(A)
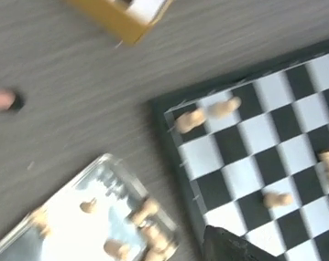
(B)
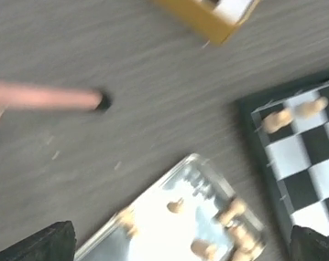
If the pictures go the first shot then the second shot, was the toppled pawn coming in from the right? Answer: no
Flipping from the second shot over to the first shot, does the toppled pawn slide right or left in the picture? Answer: left
